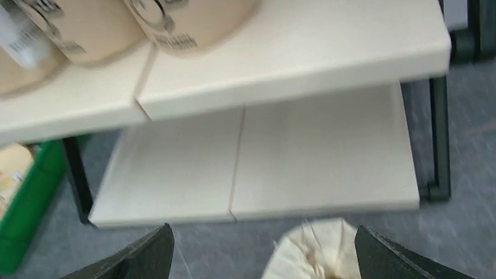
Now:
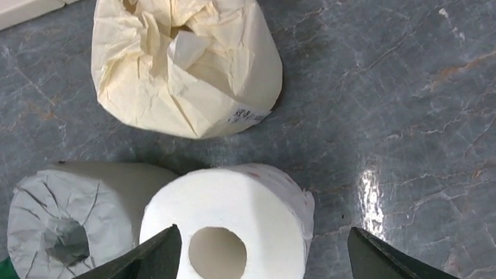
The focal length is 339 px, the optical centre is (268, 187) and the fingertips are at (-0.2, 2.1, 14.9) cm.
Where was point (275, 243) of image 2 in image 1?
out of view
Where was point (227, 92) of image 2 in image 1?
out of view
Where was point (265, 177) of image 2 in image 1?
out of view
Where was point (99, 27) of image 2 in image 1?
[278, 261]
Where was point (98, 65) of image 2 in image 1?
out of view
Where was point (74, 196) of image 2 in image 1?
out of view
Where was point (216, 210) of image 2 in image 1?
out of view
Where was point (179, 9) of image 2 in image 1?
[341, 267]
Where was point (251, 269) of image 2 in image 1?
out of view
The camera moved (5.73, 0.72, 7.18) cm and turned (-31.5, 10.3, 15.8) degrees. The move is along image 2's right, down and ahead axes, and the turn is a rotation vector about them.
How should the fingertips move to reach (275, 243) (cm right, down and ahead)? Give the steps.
In image 1: out of view, so can't triangulate
Estimated depth ≈ 20.3 cm
Right of the camera = (x - centre x) * depth / focal length = (275 - 268) * 20.3 / 339 = 0.4 cm
Down from the camera = (y - centre y) * depth / focal length = (243 - 187) * 20.3 / 339 = 3.4 cm
Offset = (right, down, depth) - fingertips = (0.4, 3.4, 20.3) - (-0.2, 2.1, 14.9) = (0.6, 1.3, 5.4) cm
If I closed now, would that point be between the fingertips? no
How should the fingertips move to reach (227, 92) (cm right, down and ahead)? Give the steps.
In image 1: out of view, so can't triangulate
Estimated depth ≈ 20.1 cm
Right of the camera = (x - centre x) * depth / focal length = (227 - 268) * 20.1 / 339 = -2.4 cm
Down from the camera = (y - centre y) * depth / focal length = (92 - 187) * 20.1 / 339 = -5.6 cm
Offset = (right, down, depth) - fingertips = (-2.4, -5.6, 20.1) - (-0.2, 2.1, 14.9) = (-2.2, -7.7, 5.2) cm
If I closed now, would that point be between the fingertips? no
